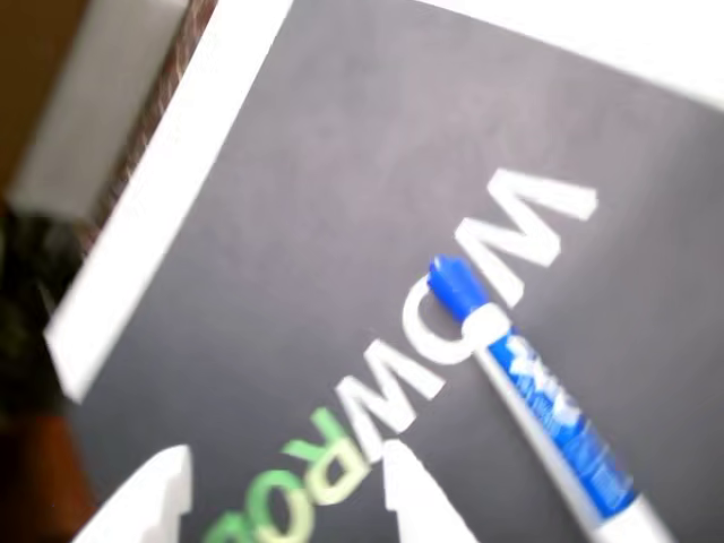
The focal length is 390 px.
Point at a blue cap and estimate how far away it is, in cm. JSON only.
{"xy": [454, 283], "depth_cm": 16.4}
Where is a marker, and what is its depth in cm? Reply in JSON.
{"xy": [612, 511], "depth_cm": 12.3}
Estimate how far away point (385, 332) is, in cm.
19.3
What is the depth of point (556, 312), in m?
0.155
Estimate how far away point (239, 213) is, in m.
0.260
